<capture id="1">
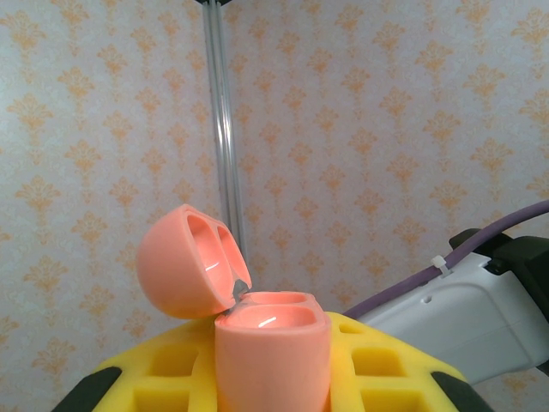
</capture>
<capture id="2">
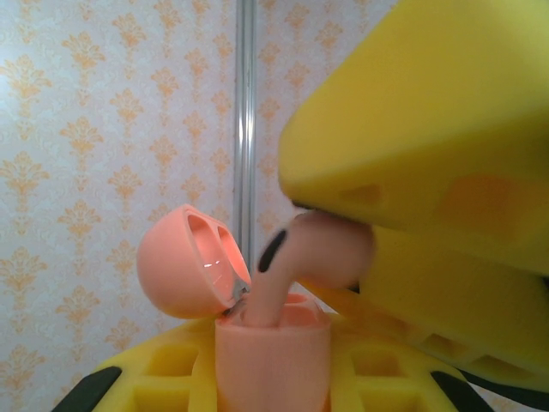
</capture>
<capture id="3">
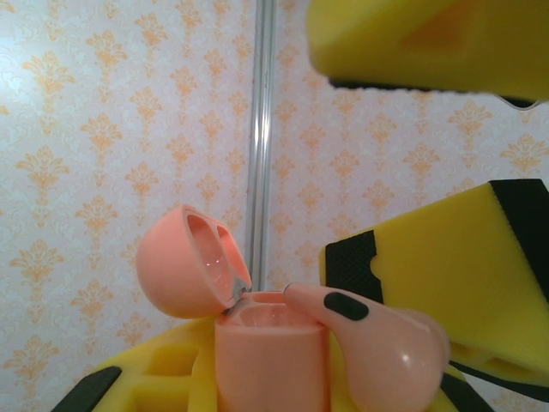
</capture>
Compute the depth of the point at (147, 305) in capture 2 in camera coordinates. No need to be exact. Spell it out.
Fifty-seven centimetres.
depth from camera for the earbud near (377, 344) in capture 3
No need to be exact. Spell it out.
Five centimetres.
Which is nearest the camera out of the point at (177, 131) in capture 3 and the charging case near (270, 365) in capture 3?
The charging case near (270, 365) in capture 3.
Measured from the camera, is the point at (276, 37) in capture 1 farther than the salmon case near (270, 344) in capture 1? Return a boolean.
True
